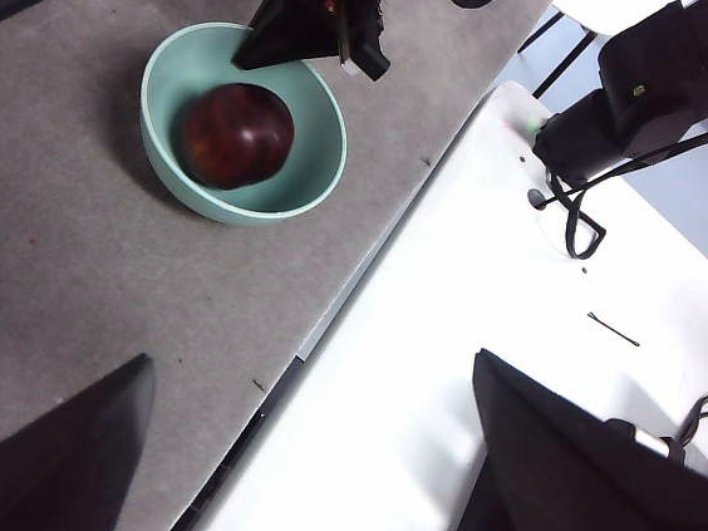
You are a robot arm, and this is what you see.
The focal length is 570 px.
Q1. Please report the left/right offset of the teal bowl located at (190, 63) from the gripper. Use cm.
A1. Left: 7.6 cm.

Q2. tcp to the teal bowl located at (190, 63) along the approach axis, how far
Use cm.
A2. 25.0 cm.

